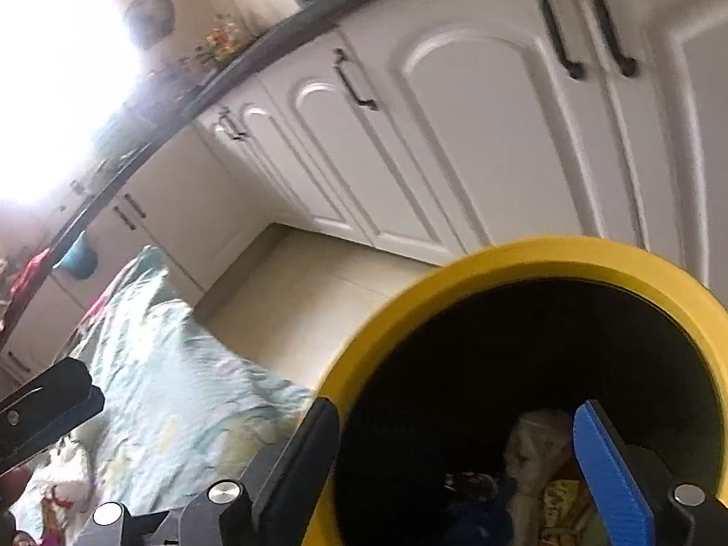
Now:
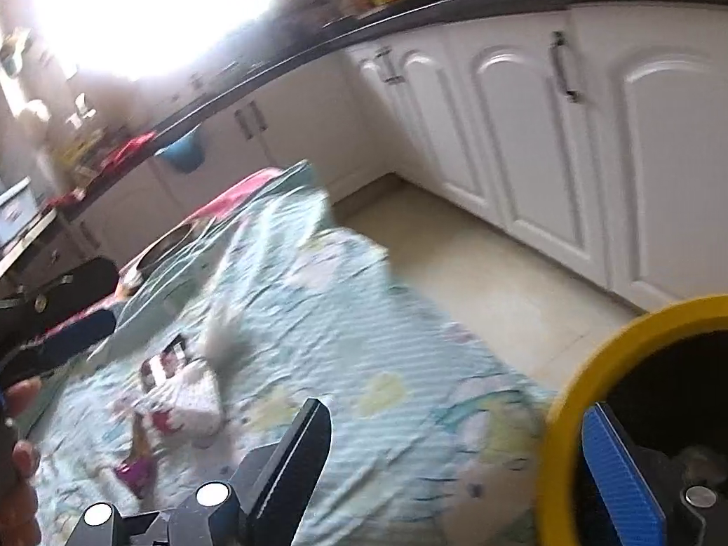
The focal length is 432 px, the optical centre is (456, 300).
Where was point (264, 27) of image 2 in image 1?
[125, 118]
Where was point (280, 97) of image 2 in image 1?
[151, 182]
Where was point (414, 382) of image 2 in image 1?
[187, 418]
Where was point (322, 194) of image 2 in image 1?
[163, 272]
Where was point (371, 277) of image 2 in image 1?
[174, 337]
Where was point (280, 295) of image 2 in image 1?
[125, 373]
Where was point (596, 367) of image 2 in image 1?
[340, 366]
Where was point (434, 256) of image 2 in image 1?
[323, 291]
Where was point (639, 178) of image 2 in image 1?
[452, 161]
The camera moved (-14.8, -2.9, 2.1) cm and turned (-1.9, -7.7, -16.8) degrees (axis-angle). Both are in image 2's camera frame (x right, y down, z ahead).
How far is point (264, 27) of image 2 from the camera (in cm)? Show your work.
In image 1: (125, 118)
Lens distortion: too large to triangulate
Estimated depth ≈ 163.8 cm
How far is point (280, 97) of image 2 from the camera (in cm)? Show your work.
In image 1: (151, 182)
Lens distortion: too large to triangulate
Estimated depth ≈ 142.9 cm
